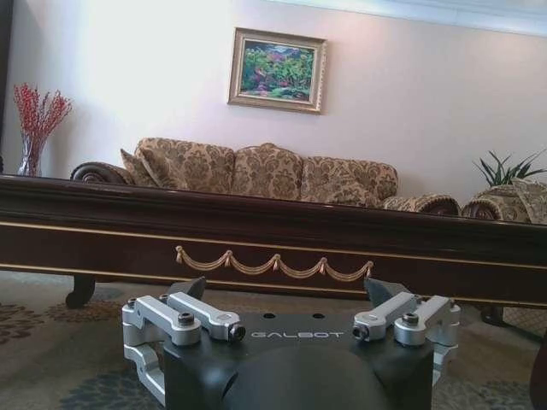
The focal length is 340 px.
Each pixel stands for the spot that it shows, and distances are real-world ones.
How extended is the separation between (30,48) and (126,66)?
0.765 m

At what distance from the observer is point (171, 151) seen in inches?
96.74

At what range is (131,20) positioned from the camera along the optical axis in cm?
272.0

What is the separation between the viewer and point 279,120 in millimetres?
2820

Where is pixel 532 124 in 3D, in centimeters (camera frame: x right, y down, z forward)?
(236.4, -75.3, 297.6)

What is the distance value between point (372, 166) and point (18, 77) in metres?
2.899

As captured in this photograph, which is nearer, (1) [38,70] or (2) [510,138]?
(1) [38,70]

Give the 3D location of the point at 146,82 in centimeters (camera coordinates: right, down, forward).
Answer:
(-101.0, -103.1, 273.1)

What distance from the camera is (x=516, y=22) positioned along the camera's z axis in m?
2.977

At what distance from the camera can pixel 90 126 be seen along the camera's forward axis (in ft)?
8.837

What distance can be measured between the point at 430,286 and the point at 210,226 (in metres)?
0.532

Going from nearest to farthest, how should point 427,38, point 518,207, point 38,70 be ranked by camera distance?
point 518,207 → point 38,70 → point 427,38

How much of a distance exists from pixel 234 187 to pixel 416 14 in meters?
2.233

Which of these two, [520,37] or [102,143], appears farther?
[520,37]

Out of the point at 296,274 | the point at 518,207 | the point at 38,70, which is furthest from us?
the point at 38,70

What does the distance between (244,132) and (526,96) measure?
2.569 metres

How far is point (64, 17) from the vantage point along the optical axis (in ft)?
8.784

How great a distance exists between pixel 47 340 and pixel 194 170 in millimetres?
1553

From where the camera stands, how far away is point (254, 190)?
2.439 meters

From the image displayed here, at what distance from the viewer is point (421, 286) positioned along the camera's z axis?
78.3 centimetres

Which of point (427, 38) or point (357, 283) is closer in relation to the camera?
point (357, 283)

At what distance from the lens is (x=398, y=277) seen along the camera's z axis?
77.6 cm

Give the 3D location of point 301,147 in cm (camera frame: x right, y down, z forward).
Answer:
(26.8, -51.0, 282.8)
